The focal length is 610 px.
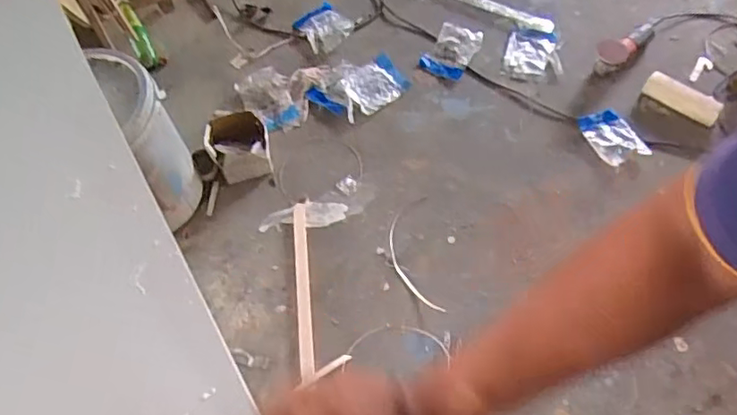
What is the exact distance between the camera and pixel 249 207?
1.549m

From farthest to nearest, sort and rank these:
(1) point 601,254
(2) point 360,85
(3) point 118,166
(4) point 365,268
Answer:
(2) point 360,85
(4) point 365,268
(3) point 118,166
(1) point 601,254

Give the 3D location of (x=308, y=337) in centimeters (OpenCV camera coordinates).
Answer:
(-13.4, 28.9, 134.5)

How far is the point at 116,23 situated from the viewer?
5.262ft

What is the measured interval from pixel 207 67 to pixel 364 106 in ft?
1.637

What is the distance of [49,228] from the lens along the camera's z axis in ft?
1.827

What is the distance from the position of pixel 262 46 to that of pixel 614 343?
62.96 inches

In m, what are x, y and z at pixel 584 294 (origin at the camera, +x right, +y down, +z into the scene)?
(0.141, 0.057, 0.395)

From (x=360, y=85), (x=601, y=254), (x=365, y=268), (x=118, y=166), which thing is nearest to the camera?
(x=601, y=254)

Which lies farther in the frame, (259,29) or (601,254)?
(259,29)

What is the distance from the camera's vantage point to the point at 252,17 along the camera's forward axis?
1.922 m

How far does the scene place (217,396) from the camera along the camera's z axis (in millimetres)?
467

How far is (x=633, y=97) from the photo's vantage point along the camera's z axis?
1695mm

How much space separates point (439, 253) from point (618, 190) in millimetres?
483

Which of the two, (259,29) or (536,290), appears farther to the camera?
(259,29)

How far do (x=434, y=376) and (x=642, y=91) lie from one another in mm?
1501

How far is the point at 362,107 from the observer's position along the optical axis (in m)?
1.660

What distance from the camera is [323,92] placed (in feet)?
5.603

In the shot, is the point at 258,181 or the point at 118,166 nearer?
the point at 118,166

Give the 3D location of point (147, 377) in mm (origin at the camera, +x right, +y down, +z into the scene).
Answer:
(-175, 134, 478)

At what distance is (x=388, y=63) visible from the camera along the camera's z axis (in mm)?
1742

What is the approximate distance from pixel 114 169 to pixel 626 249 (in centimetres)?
45.9

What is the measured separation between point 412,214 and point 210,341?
1061 millimetres
